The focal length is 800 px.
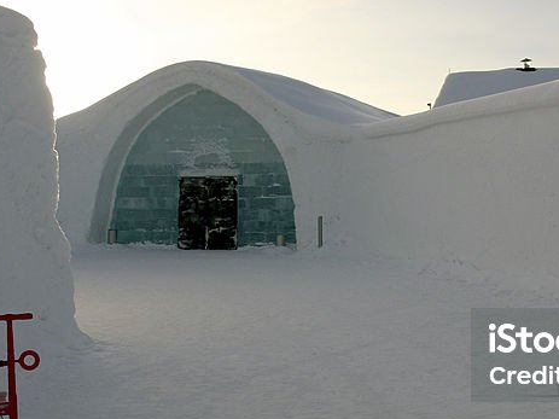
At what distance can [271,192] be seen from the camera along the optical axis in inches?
707

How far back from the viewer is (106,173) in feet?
59.8

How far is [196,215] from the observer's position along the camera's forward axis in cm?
1831

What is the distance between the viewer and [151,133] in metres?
18.8

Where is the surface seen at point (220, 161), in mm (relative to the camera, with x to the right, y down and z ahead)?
(-1319, -1094, 18326)

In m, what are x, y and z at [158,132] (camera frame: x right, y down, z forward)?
(-2.75, -1.77, 18.73)

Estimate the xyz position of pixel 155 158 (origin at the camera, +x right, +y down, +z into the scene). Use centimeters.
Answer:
(-281, -116, 1863)

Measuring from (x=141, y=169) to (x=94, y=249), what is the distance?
2.13 metres

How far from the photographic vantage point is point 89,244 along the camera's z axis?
59.0 ft

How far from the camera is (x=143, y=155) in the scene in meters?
18.7

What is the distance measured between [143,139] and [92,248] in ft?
9.11

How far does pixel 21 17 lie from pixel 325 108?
36.6 ft

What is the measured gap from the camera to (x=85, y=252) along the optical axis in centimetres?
1754

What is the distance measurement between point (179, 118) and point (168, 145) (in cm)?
66

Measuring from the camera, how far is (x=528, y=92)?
31.5ft

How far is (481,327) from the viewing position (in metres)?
7.64
